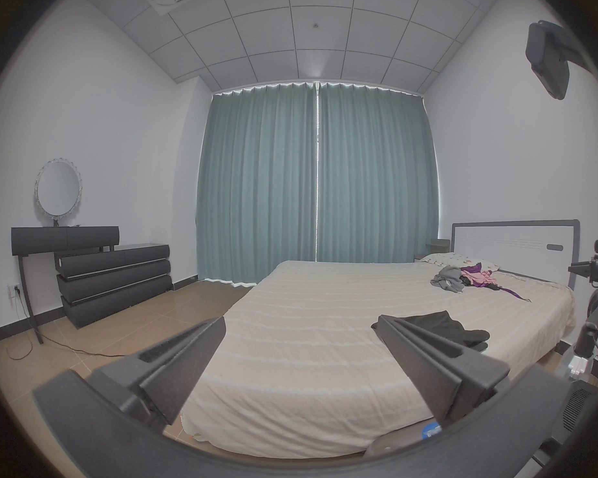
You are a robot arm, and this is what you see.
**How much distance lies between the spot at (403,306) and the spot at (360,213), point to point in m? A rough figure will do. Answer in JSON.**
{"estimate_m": 1.5}

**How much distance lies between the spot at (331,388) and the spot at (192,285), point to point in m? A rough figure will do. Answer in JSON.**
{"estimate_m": 2.2}

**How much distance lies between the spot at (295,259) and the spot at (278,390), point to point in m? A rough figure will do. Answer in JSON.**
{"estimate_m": 1.8}

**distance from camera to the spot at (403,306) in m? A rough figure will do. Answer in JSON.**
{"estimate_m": 0.6}

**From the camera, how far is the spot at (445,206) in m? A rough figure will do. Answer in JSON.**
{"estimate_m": 1.7}

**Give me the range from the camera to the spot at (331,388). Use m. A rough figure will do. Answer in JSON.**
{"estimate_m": 0.3}

